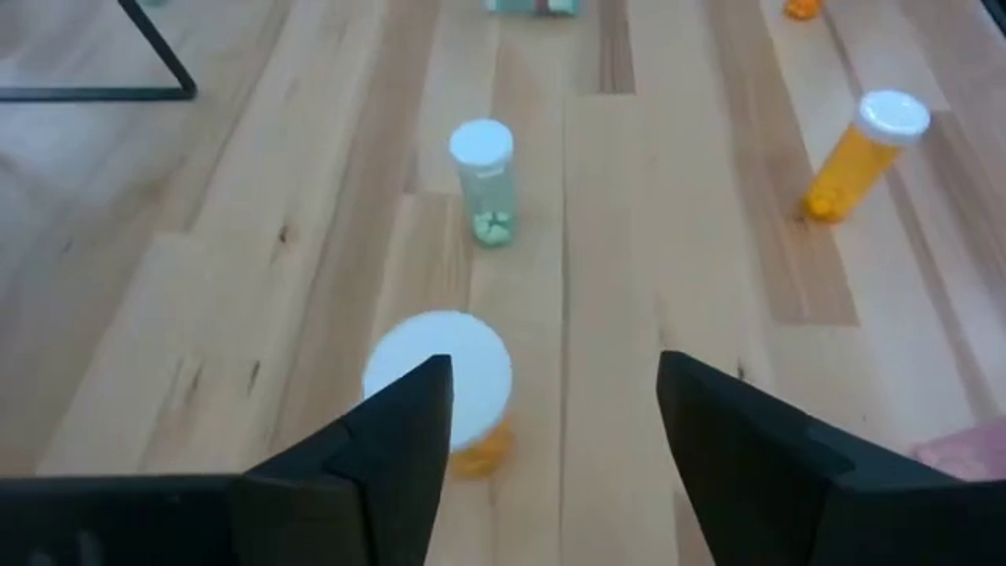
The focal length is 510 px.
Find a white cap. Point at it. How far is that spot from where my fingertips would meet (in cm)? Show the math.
Where the fingertips would meet: at (555, 376), depth ≈ 11.0 cm
White cap: at (892, 117), depth ≈ 20.8 cm
Forward = object depth - fingertip depth = 20.8 - 11.0 = 9.8 cm
Right of the fingertips ≈ 14.8 cm
Down from the fingertips ≈ -8.9 cm
Total distance = √(forward² + right² + down²) = √(9.8² + 14.8² + (-8.9)²) = 19.9 cm
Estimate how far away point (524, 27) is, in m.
0.349
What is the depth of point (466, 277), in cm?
25.0
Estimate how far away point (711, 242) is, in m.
0.253
